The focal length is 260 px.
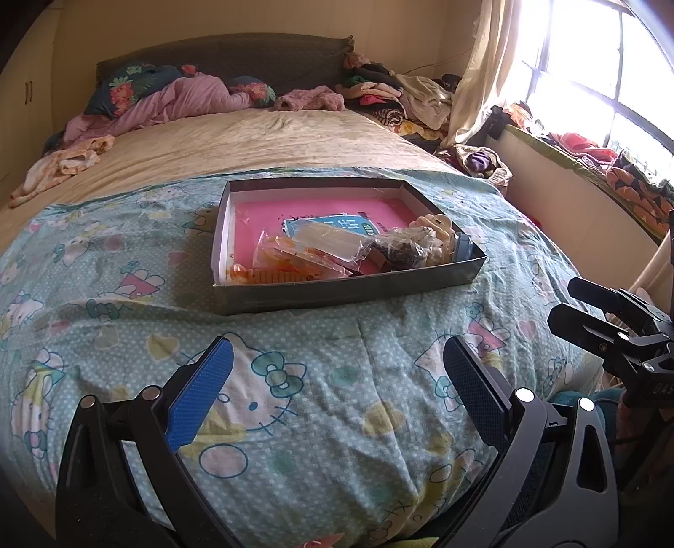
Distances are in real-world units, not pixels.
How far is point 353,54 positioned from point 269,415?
2.297 meters

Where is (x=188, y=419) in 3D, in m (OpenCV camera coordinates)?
(-0.048, 0.049, 0.064)

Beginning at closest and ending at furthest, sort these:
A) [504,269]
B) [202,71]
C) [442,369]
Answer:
[442,369]
[504,269]
[202,71]

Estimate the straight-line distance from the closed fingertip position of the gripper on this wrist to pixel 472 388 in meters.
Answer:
0.073

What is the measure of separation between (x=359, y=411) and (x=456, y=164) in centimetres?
166.8

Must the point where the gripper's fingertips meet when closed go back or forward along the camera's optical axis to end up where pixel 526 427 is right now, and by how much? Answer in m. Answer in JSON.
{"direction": "back", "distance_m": 0.084}

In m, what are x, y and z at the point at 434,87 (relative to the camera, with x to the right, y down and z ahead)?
(0.749, -1.394, 1.528)

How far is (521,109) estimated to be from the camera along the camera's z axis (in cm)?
135.6

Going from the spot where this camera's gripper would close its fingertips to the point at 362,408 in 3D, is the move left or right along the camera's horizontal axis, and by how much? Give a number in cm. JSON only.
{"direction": "right", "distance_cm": 2.0}

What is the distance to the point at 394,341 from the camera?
229 mm

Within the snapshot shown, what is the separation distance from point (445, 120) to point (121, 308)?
195.4cm

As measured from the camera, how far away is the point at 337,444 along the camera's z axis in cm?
15.2

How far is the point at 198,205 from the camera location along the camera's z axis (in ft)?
1.166

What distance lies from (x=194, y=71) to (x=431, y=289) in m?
1.961

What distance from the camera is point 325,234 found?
0.261 meters

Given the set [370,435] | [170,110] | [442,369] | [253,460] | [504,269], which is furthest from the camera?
[170,110]

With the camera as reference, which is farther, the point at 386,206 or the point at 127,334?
the point at 386,206

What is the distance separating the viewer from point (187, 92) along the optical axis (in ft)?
3.251

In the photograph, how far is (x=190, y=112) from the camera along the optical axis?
1065mm

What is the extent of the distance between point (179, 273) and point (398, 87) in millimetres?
1951

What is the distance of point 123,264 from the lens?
0.789 feet

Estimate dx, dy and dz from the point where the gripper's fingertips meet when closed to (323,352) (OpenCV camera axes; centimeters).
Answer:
(-1.1, 3.5, 8.1)

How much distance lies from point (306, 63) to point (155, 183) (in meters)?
1.807

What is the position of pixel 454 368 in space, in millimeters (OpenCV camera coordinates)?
(51, 43, 98)

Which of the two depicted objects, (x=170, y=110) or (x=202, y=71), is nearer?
(x=170, y=110)

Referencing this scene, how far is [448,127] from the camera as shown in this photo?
1538 millimetres

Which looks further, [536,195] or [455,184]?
[536,195]
